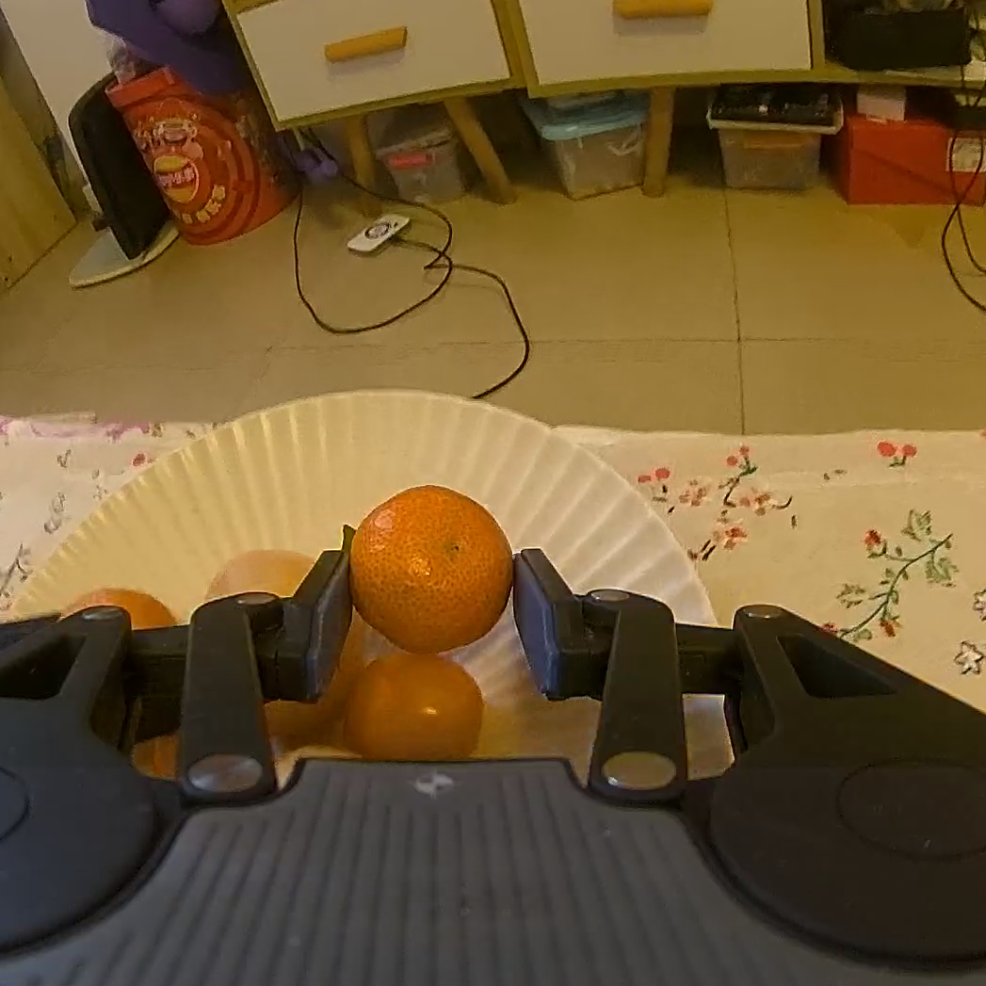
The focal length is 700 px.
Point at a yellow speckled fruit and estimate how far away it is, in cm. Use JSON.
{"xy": [428, 557], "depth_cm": 13.2}
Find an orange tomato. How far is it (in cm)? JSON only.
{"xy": [413, 706], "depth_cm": 14.6}
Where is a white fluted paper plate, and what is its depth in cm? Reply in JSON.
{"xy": [277, 477], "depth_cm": 21.7}
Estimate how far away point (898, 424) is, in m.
0.562
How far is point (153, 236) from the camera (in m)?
1.251
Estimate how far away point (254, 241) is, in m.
1.165
